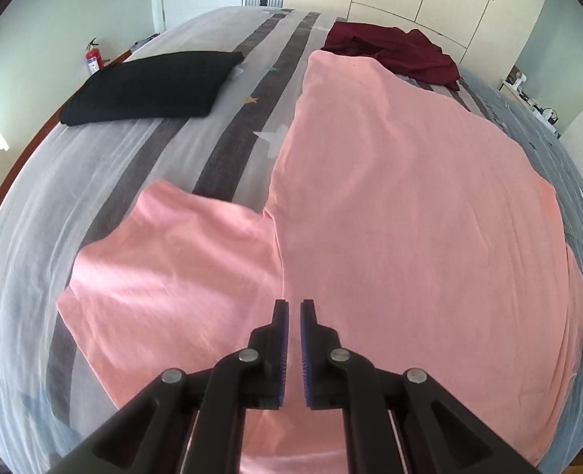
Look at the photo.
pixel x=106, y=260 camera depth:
177 millimetres
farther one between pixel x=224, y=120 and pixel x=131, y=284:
pixel x=224, y=120
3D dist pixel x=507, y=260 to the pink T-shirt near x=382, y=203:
200 millimetres
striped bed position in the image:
x=101, y=203
